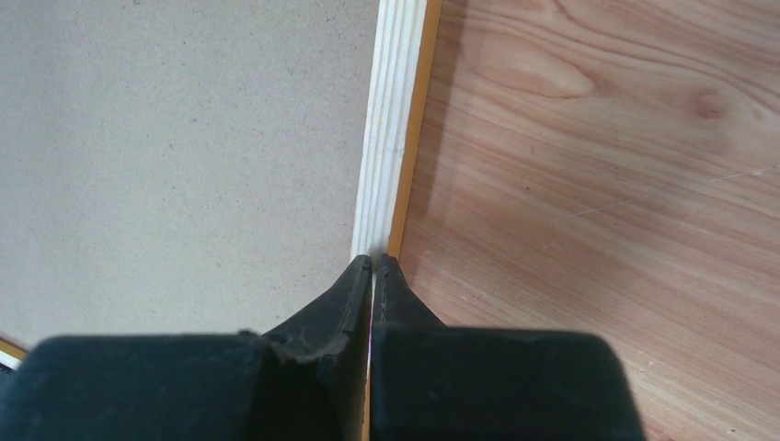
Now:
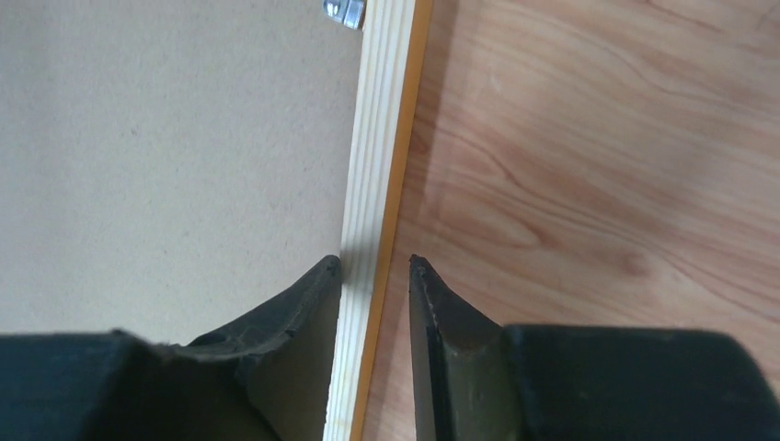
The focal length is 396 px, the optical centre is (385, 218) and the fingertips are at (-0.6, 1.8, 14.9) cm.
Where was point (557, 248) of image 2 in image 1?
[615, 94]
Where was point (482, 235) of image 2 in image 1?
[526, 88]
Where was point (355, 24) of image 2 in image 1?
out of view
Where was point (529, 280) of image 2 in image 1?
[579, 138]
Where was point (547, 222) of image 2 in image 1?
[604, 63]
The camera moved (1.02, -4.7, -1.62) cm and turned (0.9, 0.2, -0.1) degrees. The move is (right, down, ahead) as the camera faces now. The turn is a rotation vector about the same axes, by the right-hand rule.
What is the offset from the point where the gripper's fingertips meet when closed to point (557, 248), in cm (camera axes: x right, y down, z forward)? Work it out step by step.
Same point in image 1: (615, 94)
Lens distortion: small
Without the rotation = (615, 94) rotated by (-0.9, -0.2, 0.1) degrees = (612, 101)
Shift in y = 101 − 248 = -147 px
Pixels from centre = 101 − 218 = -117 px
Depth = (focal length × move down − pixels from centre × move ahead) / shift = (396 × (-4.7) − (-117) × (-1.62)) / (-147) = (-1861.2 − 189.54) / (-147) = -2050.74 / (-147) = 14.0 cm
Right of the camera = (x − centre x) × depth / focal length = (557 − 385) × 14.0 / 396 = 6.1 cm
Down from the camera = (y − centre y) × depth / focal length = (248 − 218) × 14.0 / 396 = 1.1 cm
From the fingertips = (right, down, depth) − fingertips = (6.1, 1.1, 14.0) − (-0.6, 1.8, 14.9) = (6.7, -0.7, -0.9) cm
Between the fingers? no
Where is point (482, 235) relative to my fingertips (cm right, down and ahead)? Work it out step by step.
Same point in image 1: (526, 88)
Lens distortion: small
Without the rotation = (526, 88) rotated by (-0.9, -0.2, 0.1) degrees = (524, 95)
Shift in y = 95 − 235 = -140 px
Pixels from centre = 95 − 218 = -123 px
Depth = (focal length × move down − pixels from centre × move ahead) / shift = (396 × (-4.7) − (-123) × (-1.62)) / (-140) = (-1861.2 − 199.26) / (-140) = -2060.46 / (-140) = 14.7 cm
Right of the camera = (x − centre x) × depth / focal length = (482 − 385) × 14.7 / 396 = 3.6 cm
Down from the camera = (y − centre y) × depth / focal length = (235 − 218) × 14.7 / 396 = 0.6 cm
From the fingertips = (right, down, depth) − fingertips = (3.6, 0.6, 14.7) − (-0.6, 1.8, 14.9) = (4.2, -1.2, -0.2) cm
Between the fingers? maybe
